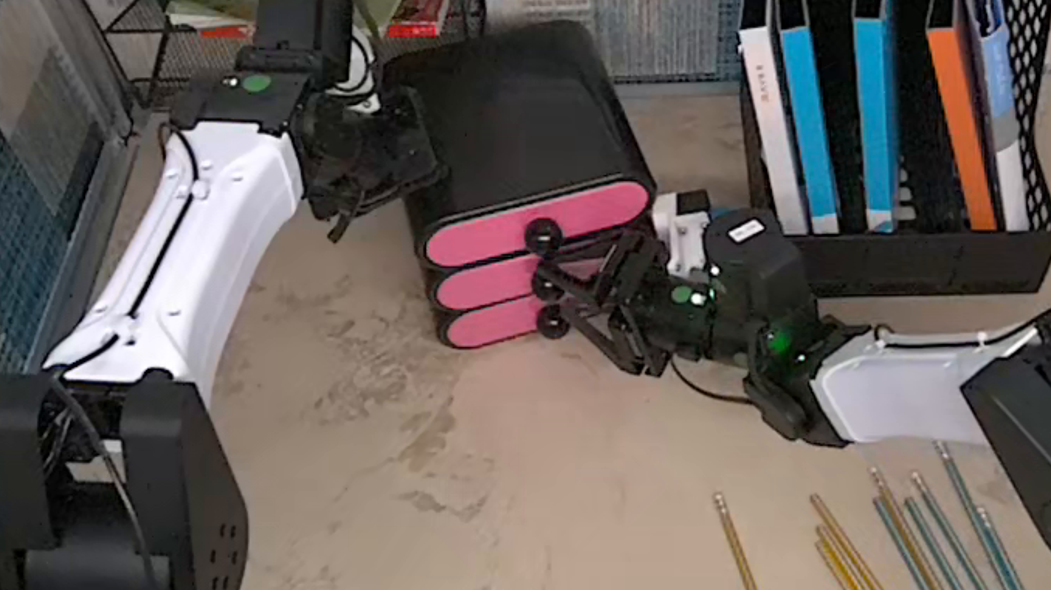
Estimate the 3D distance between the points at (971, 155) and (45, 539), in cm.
70.8
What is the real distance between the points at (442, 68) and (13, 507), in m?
0.581
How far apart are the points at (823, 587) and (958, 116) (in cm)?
37.8
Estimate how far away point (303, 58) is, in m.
0.721
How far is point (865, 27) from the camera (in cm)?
85.0
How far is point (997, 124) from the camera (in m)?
0.908
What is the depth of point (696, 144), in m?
1.200
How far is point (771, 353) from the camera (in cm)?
82.0
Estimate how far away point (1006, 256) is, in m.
1.020
